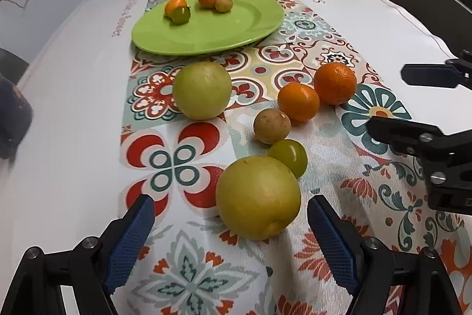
The yellow pear near column 258, row 196 is at a depth of 109 mm.
The yellow pear near column 258, row 196 is roughly 45 mm across.
